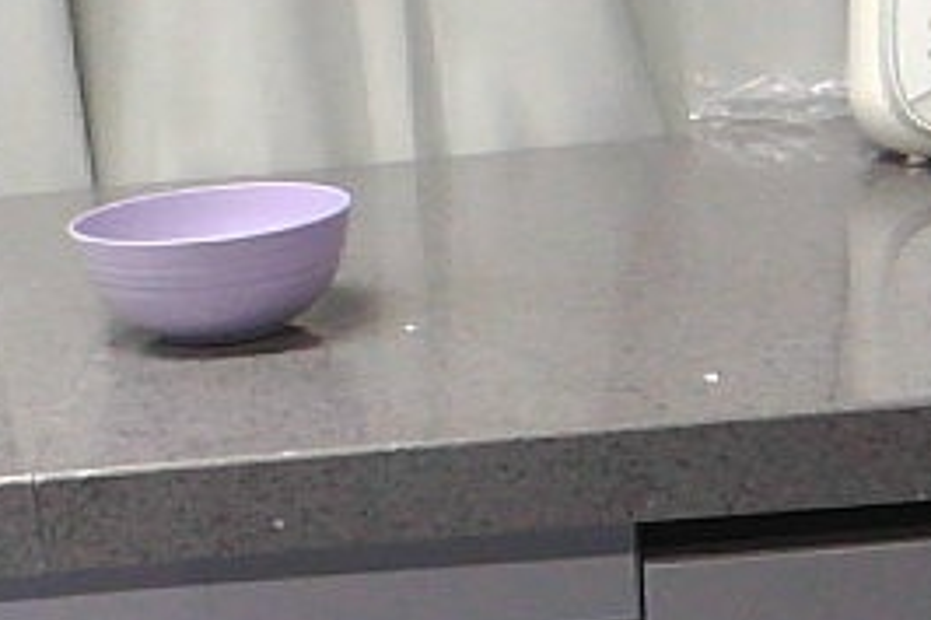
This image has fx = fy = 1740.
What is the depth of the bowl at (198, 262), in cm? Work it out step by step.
Actual span: about 11.3 cm
Opposite edges: (85, 262), (337, 262)
Apparent span = 337 - 85 = 252 px
Depth = focal length * actual span / apparent span = 1740 * 11.3 / 252 = 78.0 cm
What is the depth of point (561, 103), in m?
1.248
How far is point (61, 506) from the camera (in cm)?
64.8
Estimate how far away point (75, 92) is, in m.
1.239
